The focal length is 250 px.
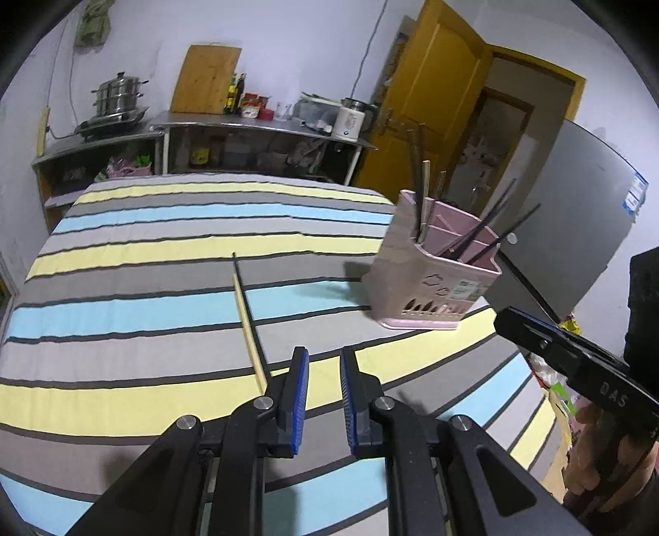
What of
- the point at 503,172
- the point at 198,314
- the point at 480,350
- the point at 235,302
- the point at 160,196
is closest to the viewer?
the point at 198,314

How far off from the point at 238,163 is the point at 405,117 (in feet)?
3.536

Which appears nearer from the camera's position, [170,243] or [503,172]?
[170,243]

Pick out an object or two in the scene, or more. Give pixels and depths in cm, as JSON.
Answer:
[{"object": "pale wooden chopstick", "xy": [248, 326], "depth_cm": 24.5}]

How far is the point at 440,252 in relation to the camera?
29.1cm

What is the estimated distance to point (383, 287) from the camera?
0.999 ft

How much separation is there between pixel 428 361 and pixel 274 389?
241mm

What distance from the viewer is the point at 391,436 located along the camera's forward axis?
6.4 centimetres

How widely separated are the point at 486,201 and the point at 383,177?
180.5cm

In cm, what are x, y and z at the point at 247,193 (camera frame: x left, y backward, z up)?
(15.3, -45.2, 18.4)

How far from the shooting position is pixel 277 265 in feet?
1.057

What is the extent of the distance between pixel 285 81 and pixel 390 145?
79.0 centimetres

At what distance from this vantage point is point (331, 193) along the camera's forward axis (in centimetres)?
56.9

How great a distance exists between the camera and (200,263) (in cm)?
28.7

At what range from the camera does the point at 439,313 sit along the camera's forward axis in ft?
1.018

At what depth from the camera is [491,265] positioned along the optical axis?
29.4cm

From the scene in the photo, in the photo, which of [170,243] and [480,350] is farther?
[480,350]

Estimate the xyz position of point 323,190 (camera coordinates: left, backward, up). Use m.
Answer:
(0.007, -0.572, 0.233)
